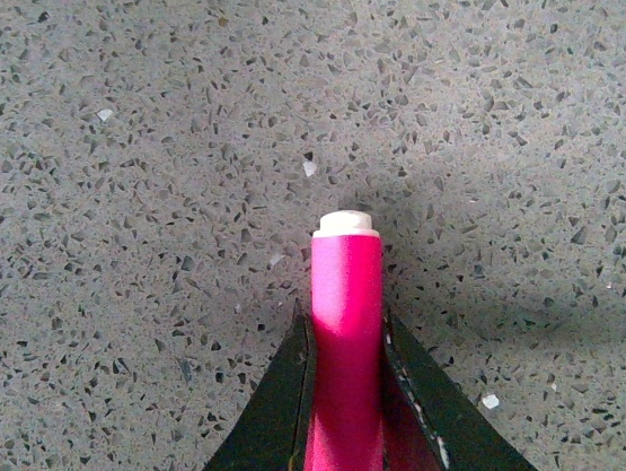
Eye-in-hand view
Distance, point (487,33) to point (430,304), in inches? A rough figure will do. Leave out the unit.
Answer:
3
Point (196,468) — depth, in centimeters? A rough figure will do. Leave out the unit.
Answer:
10
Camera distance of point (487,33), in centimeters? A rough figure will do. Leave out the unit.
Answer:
11
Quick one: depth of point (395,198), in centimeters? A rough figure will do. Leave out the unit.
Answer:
11
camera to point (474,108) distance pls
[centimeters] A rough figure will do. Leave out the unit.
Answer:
11
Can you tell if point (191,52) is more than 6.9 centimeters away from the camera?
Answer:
yes
